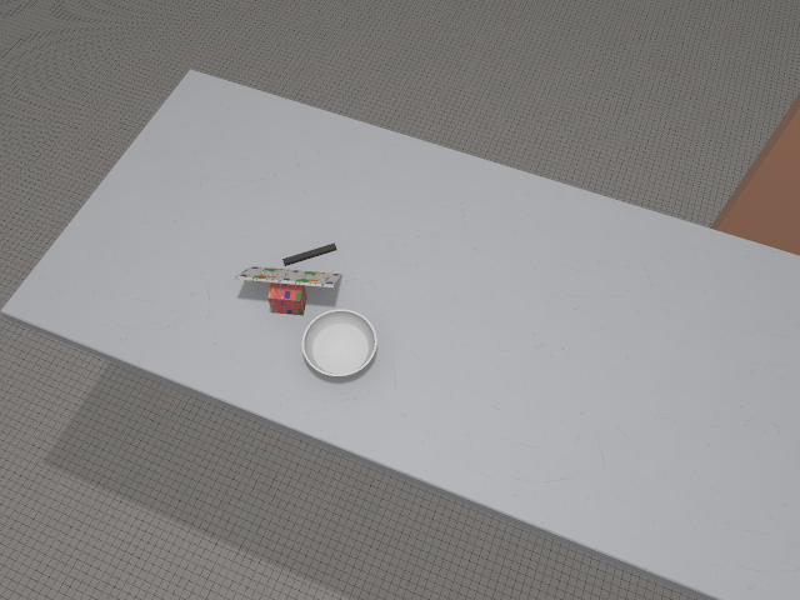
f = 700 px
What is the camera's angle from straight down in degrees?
30 degrees
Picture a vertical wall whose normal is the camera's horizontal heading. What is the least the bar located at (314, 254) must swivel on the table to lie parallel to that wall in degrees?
21 degrees
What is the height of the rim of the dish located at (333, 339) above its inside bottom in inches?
0.8 inches
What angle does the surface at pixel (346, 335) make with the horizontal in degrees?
0 degrees
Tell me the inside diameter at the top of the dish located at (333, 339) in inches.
3.8 inches
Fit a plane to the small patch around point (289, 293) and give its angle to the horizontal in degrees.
2 degrees
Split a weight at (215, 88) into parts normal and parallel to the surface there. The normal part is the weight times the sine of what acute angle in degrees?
90 degrees
